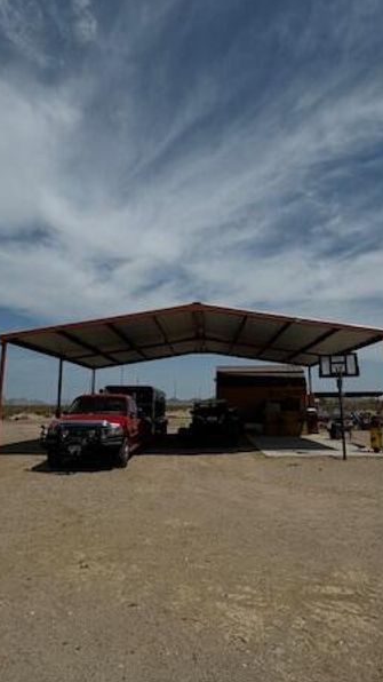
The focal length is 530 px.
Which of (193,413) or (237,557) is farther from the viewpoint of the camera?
(193,413)

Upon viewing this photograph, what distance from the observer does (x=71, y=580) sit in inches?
211

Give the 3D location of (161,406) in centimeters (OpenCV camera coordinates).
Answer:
(-137, 310, 2479)

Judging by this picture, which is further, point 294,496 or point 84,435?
point 84,435

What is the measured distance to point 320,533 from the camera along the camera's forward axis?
7202 millimetres

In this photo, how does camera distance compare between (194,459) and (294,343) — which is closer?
(194,459)

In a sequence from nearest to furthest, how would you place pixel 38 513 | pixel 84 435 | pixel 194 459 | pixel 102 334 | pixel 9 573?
pixel 9 573, pixel 38 513, pixel 84 435, pixel 194 459, pixel 102 334

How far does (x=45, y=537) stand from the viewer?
7054 mm

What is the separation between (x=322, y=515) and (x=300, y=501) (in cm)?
118

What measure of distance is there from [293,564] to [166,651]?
7.81 ft

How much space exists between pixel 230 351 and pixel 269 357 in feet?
7.33

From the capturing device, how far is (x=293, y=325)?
1933 centimetres

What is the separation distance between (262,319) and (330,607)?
46.6ft

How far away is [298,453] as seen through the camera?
58.0 ft

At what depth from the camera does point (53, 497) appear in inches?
393

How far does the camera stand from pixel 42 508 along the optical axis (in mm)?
8955

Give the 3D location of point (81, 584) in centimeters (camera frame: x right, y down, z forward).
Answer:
(-107, 239, 525)

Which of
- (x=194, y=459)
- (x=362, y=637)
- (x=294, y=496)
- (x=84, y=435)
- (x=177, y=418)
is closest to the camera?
(x=362, y=637)

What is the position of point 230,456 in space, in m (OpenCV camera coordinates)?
(1.28, 3.80, 17.38)

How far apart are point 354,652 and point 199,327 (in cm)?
1886

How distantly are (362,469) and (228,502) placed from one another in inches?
231

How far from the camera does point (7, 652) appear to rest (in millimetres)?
3846

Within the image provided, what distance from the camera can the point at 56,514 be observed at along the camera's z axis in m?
8.47
